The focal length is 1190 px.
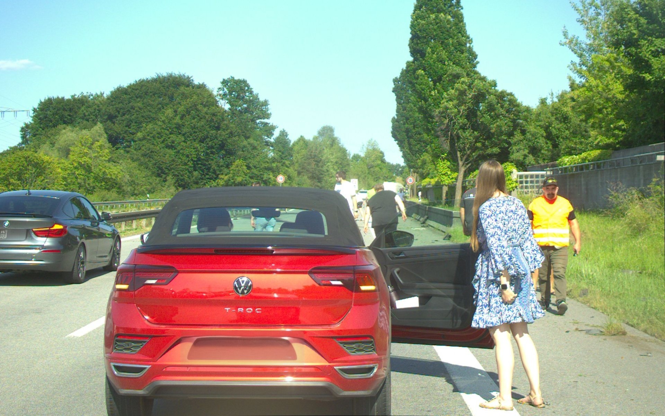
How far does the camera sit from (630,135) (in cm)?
3910

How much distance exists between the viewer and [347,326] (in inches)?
270

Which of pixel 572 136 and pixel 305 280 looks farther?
pixel 572 136

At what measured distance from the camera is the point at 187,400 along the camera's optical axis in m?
6.99

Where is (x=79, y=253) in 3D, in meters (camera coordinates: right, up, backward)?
(-3.80, -0.74, -18.00)

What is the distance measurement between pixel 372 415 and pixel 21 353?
482 cm

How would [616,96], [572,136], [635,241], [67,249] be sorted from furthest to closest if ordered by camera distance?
[572,136], [616,96], [635,241], [67,249]

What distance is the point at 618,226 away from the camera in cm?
3117

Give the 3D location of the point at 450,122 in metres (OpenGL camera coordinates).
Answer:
(5.64, 3.77, -55.66)

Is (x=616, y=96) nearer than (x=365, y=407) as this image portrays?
No

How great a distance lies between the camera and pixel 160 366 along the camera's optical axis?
6.85 metres

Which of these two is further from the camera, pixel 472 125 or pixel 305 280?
pixel 472 125

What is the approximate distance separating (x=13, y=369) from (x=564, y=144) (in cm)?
4469

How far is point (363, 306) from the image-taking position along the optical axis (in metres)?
6.90

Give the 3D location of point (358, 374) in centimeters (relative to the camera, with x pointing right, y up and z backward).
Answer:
(17, -98, -688)

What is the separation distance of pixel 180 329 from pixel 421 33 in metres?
58.9

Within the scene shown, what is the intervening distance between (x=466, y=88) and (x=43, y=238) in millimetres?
37247

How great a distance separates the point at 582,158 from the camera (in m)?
40.7

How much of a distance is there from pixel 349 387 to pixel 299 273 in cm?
71

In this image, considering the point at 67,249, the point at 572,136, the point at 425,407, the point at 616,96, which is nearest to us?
the point at 425,407

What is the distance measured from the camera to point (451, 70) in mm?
63491

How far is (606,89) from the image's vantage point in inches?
1574

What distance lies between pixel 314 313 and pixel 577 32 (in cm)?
3854
